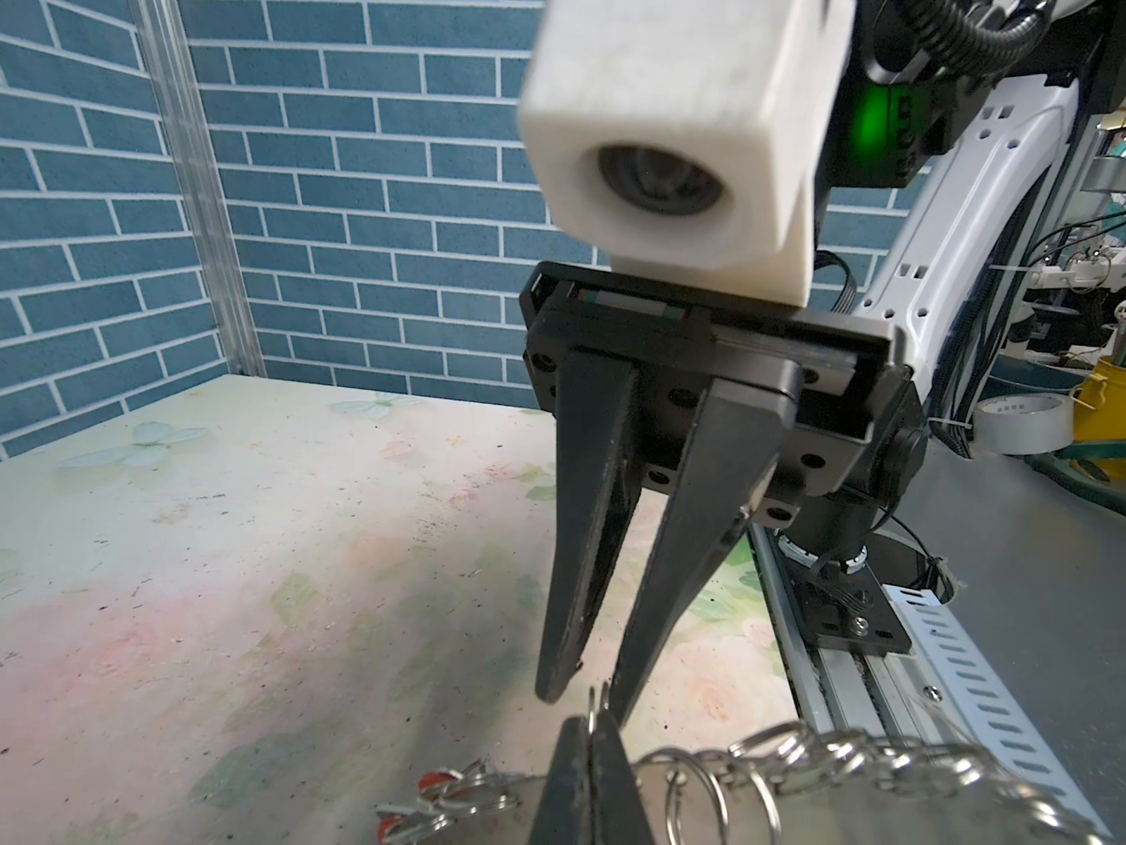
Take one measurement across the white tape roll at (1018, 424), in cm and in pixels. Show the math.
True size ≈ 7.5 cm
Edge pixels: (1022, 395), (1025, 454)
Size in the image = √((1025 - 1022)² + (454 - 395)²) = 59 px
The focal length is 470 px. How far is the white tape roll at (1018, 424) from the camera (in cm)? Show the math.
Depth = focal length · true size / size in the image = 470 · 7.5 / 59 = 59.7 cm
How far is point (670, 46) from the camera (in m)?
0.05
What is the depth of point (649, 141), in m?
0.05
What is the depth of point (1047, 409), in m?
0.58
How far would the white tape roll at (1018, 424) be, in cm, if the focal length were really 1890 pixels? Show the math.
Depth = focal length · true size / size in the image = 1890 · 7.5 / 59 = 240.3 cm
